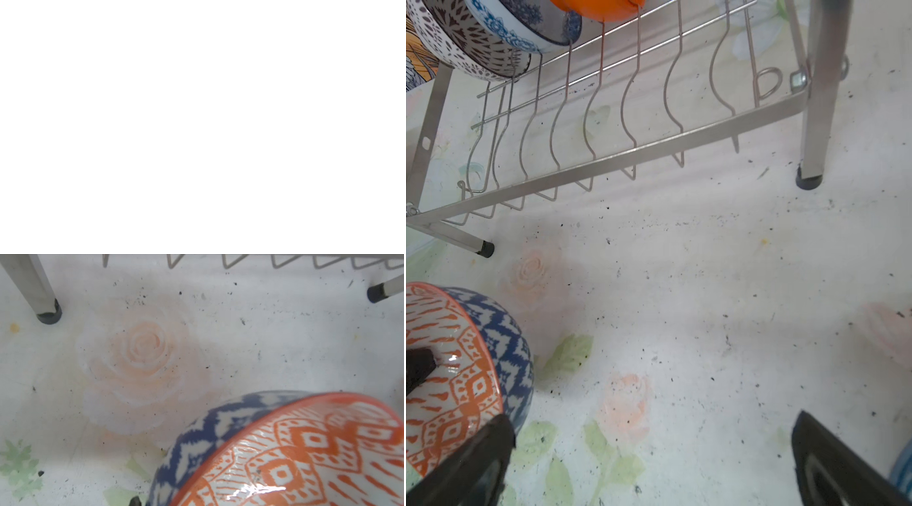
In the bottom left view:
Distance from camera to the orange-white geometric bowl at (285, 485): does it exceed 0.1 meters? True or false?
True
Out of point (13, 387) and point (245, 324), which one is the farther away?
Point (245, 324) is more distant.
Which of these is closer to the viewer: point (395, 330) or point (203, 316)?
Point (203, 316) is nearer the lens.
